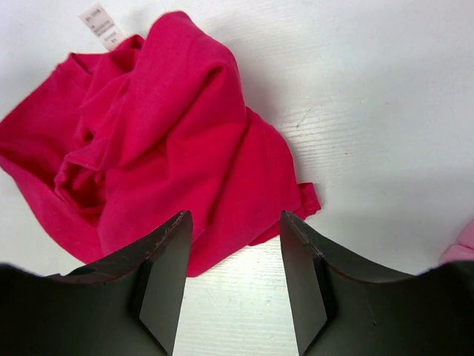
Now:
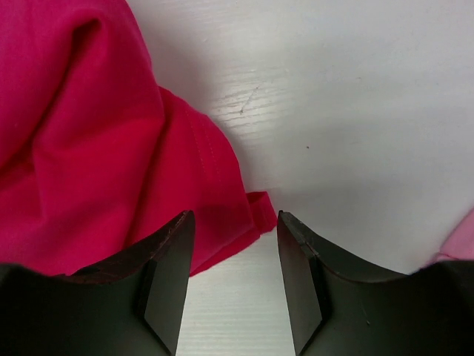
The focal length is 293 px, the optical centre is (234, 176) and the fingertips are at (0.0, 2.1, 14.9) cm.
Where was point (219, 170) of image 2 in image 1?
[279, 162]
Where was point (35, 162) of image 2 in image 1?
[168, 146]
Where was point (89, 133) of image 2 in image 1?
[200, 130]
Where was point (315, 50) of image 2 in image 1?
[354, 84]
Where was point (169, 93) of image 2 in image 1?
[250, 110]
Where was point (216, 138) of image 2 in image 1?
[278, 142]
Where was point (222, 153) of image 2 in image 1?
[282, 151]
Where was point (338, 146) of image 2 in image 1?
[369, 153]
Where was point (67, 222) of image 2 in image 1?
[179, 185]
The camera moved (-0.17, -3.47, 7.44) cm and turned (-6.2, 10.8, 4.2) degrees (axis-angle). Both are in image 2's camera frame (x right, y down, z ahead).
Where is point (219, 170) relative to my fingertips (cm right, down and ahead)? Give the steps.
Same point in image 1: (279, 162)
Lens distortion: small
Corrected for the turn = (279, 162) rotated by (6.2, -10.8, -4.2) degrees = (221, 129)
Shift in y = 129 − 170 = -41 px
Pixels from centre = 129 − 176 = -47 px
Depth = (focal length × move down − pixels from centre × move ahead) ÷ shift = (293 × (-3.47) − (-47) × 7.44) ÷ (-41) = (-1016.71 − (-349.68)) ÷ (-41) = -667.03 ÷ (-41) = 16.3 cm
Right of the camera = (x − centre x) × depth ÷ focal length = (219 − 234) × 16.3 ÷ 293 = -0.8 cm
Down from the camera = (y − centre y) × depth ÷ focal length = (170 − 176) × 16.3 ÷ 293 = -0.3 cm
Offset = (right, down, depth) − fingertips = (-0.8, -0.3, 16.3) − (0.0, 2.1, 14.9) = (-0.8, -2.4, 1.4) cm
If I closed now, would that point be between the fingertips? no
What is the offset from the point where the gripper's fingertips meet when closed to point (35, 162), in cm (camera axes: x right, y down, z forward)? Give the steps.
Same point in image 1: (168, 146)
Lens distortion: small
Corrected for the turn = (168, 146) rotated by (6.2, -10.8, -4.2) degrees = (101, 118)
Shift in x = 101 − 35 = 66 px
Pixels from centre = 101 − 234 = -133 px
Depth = (focal length × move right − pixels from centre × move ahead) ÷ shift = (293 × (-0.17) − (-133) × 7.44) ÷ 66 = (-49.81 − (-989.52)) ÷ 66 = 939.71 ÷ 66 = 14.2 cm
Right of the camera ≈ -9.8 cm
Down from the camera ≈ -0.7 cm
Offset = (right, down, depth) − fingertips = (-9.8, -0.7, 14.2) − (0.0, 2.1, 14.9) = (-9.8, -2.8, -0.7) cm
If I closed now, would that point be between the fingertips? no
